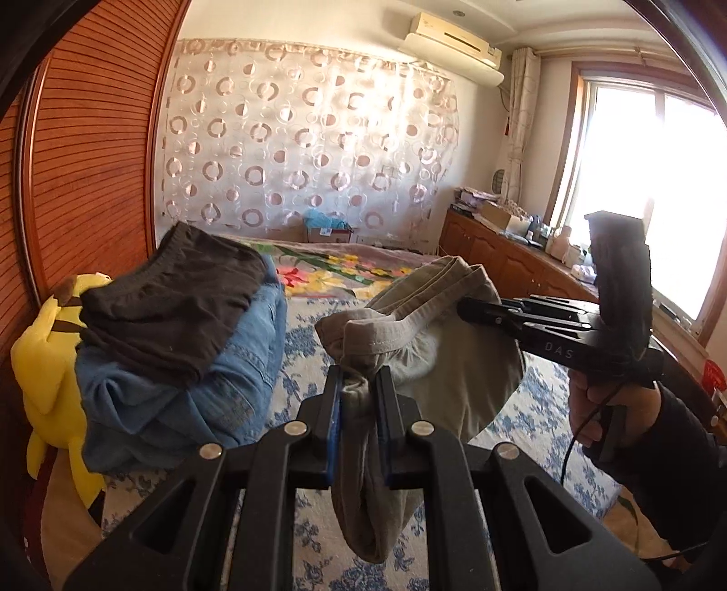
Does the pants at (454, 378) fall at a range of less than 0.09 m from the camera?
no

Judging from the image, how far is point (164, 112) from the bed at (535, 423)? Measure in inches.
95.9 in

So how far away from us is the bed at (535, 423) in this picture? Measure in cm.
29.7 cm

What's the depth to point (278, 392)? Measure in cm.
28.4 cm

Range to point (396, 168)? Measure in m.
1.972 m

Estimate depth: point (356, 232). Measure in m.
2.170 m

